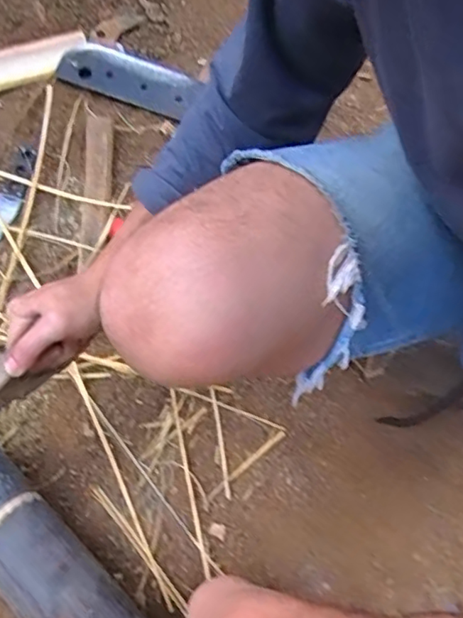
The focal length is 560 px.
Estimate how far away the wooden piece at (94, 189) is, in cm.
73.2
